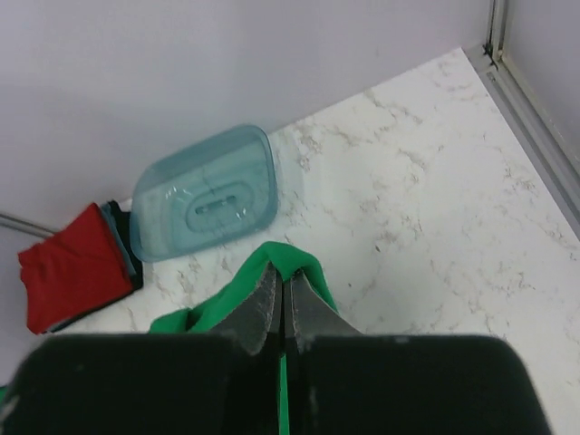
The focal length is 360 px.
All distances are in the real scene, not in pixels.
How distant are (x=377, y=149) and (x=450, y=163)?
138mm

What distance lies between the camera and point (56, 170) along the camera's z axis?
31.56 inches

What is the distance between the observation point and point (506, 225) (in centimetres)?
55.3

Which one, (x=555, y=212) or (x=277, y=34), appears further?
(x=277, y=34)

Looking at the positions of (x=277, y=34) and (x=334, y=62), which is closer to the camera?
(x=277, y=34)

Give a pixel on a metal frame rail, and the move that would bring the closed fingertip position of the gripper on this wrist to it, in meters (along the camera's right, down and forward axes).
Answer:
[535, 109], offset (0.429, -0.210, 0.457)

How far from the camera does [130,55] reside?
0.589 m

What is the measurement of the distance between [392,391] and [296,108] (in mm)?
779

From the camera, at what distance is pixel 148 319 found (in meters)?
0.777

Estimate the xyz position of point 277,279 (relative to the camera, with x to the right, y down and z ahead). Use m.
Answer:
(-0.004, 0.020, 0.119)

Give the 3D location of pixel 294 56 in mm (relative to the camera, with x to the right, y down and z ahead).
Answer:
(12, -298, 650)

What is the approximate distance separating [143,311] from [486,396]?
856 mm

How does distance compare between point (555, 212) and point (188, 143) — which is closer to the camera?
point (555, 212)

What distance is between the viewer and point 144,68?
61.6cm

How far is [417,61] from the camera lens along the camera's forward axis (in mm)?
710

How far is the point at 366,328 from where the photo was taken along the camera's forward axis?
0.585 meters

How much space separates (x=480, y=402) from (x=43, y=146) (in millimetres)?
890

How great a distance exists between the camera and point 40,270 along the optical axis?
77.2 cm
